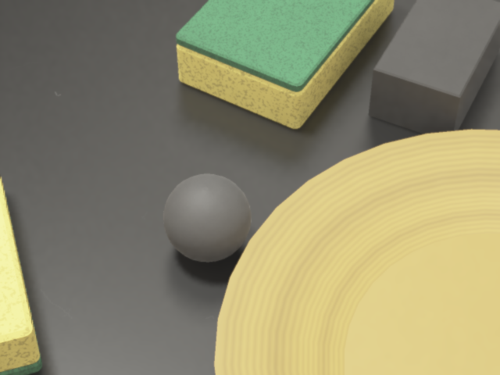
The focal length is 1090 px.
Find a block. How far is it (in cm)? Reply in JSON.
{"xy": [436, 64], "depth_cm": 53.9}
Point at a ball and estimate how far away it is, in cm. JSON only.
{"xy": [207, 217], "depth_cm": 47.3}
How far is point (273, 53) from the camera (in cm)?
54.6
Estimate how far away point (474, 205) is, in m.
0.512
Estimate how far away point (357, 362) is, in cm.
46.1
